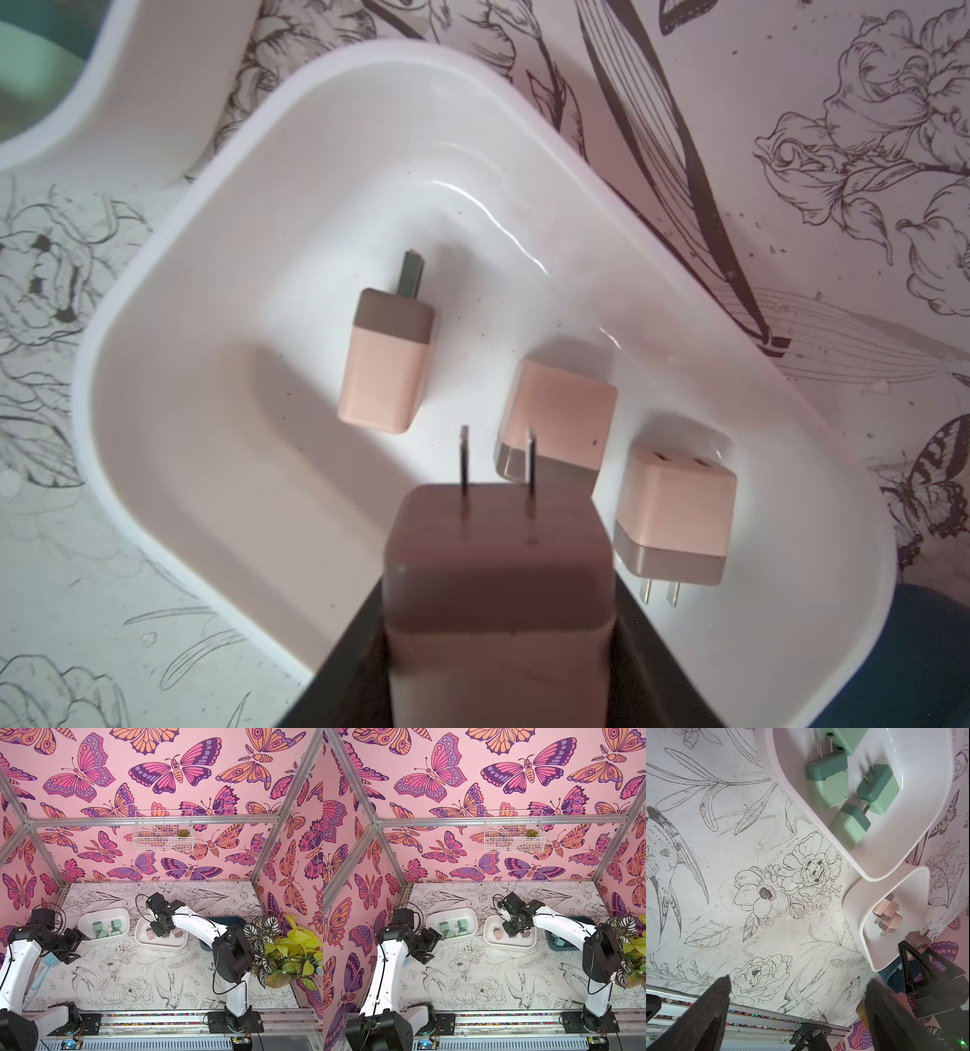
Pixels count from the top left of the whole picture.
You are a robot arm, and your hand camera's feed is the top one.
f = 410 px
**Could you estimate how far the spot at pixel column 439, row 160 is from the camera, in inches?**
Estimated at 6.8 inches.

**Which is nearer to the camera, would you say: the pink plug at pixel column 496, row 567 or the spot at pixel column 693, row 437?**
The pink plug at pixel column 496, row 567 is the nearer one.

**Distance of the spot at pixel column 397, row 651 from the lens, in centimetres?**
Maybe 7.2 centimetres.

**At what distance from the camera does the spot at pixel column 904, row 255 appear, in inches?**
Approximately 7.3 inches.

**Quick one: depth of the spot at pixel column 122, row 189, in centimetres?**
16.6 centimetres from the camera.

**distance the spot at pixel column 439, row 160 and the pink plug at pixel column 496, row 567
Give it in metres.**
Approximately 0.154 metres.

